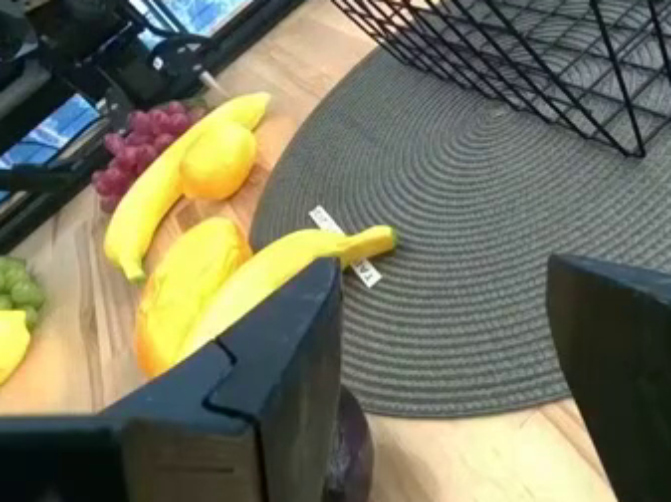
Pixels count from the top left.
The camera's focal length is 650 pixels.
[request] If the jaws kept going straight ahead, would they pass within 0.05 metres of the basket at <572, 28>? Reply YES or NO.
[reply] NO
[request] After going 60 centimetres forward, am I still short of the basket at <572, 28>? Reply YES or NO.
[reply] NO
